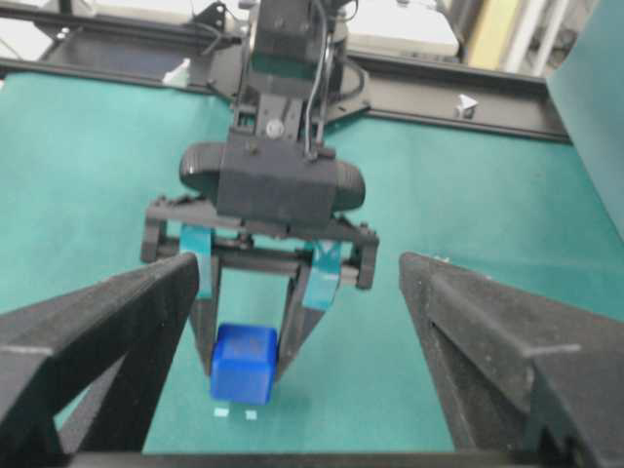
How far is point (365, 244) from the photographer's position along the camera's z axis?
335 millimetres

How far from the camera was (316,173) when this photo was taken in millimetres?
296

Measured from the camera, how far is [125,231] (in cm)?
53.9

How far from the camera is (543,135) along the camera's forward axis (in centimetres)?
77.3

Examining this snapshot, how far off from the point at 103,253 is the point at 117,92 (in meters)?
0.26

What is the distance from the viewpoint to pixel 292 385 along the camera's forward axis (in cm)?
45.3

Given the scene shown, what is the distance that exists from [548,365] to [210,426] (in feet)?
1.17

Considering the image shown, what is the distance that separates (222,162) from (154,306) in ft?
0.55

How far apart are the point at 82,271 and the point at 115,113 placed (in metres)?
0.24

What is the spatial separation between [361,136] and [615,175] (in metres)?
0.27

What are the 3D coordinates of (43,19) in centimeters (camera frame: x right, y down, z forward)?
(-33.4, -28.2, 80.0)

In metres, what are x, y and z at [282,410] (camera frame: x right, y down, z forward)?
(-0.017, 0.115, 0.435)

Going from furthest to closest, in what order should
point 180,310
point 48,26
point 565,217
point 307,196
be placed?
point 48,26
point 565,217
point 307,196
point 180,310

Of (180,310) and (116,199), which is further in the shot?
(116,199)

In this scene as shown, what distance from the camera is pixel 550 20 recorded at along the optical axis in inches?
67.88

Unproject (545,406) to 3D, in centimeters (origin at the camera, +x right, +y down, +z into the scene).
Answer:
(3.2, 2.2, 8.5)

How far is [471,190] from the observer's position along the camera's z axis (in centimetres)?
67.0

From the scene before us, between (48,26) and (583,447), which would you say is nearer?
(583,447)

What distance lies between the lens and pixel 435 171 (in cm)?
68.5

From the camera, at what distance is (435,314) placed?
0.13 metres

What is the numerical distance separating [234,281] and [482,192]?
299mm

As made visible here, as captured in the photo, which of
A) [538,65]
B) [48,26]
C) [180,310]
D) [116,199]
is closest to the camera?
[180,310]

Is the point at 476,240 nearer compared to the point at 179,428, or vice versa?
the point at 179,428
